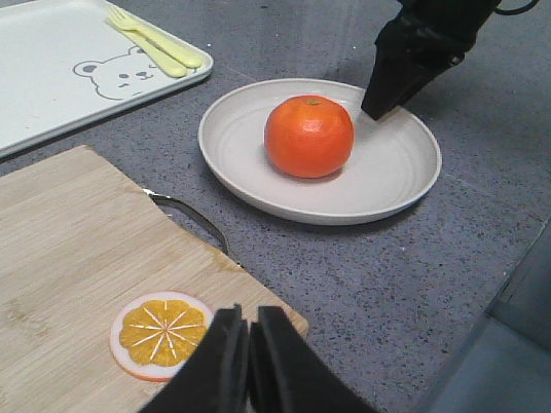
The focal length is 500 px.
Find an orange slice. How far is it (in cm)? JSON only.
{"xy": [157, 331], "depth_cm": 27.8}
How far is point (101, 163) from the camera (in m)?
0.391
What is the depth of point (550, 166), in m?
0.458
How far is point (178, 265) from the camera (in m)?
0.320
